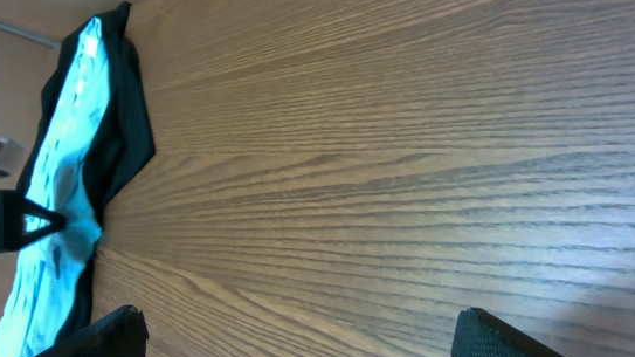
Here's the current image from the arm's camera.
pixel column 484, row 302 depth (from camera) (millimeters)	212
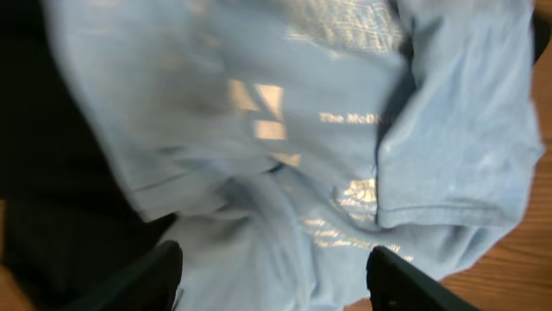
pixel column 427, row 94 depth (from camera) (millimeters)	200
